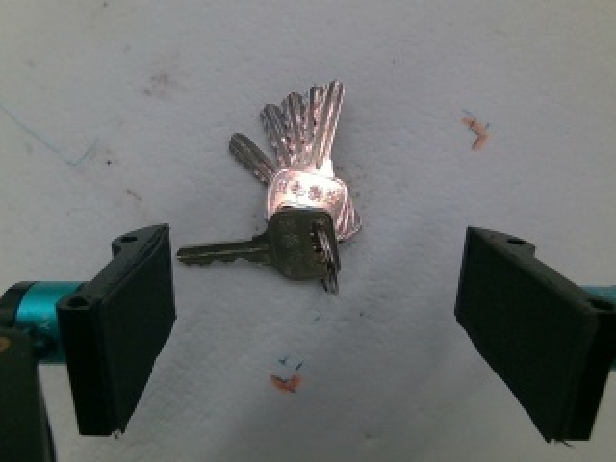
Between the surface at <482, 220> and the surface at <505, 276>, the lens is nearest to the surface at <505, 276>.
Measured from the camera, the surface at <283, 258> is 12.6 centimetres away.
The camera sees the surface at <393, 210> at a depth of 13.5 centimetres.
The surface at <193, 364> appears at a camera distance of 13.0 centimetres.
